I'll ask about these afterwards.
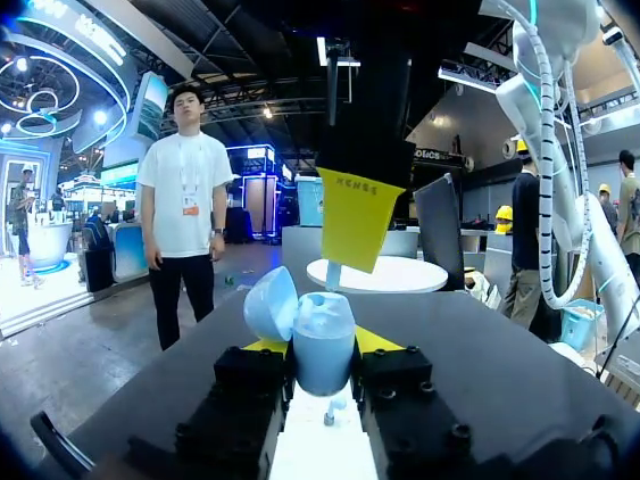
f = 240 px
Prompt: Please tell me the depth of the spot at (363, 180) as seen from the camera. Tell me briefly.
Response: Around 0.07 meters.

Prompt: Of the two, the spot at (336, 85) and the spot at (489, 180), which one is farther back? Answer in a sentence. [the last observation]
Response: The spot at (489, 180) is further away.

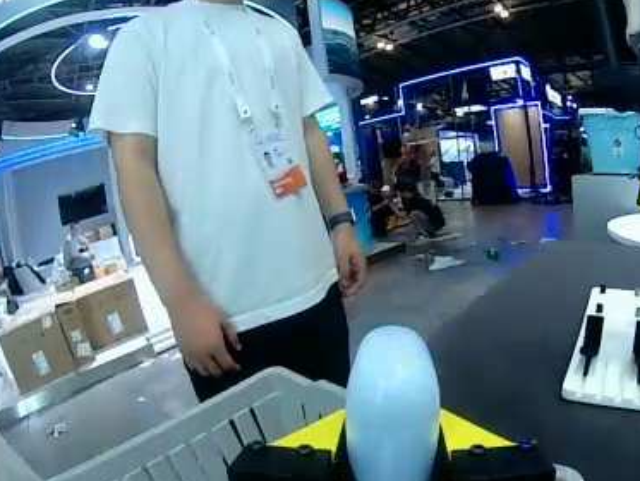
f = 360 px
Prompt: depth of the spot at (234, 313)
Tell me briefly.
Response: Estimated at 0.56 meters.

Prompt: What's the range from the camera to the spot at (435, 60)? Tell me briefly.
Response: Looks like 5.90 meters.

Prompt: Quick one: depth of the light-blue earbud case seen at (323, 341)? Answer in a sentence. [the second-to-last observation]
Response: Its depth is about 0.09 meters.

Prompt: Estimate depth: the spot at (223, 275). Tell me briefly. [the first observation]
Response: Looks like 3.04 meters.

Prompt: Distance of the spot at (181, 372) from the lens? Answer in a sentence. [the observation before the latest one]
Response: Its depth is about 0.25 meters.

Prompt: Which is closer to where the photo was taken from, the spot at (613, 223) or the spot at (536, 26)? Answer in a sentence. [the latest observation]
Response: The spot at (613, 223) is nearer the lens.

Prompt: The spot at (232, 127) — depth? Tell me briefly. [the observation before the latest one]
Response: Somewhere near 6.00 meters.

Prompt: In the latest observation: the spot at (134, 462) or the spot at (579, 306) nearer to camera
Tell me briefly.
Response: The spot at (134, 462), by the look of it.

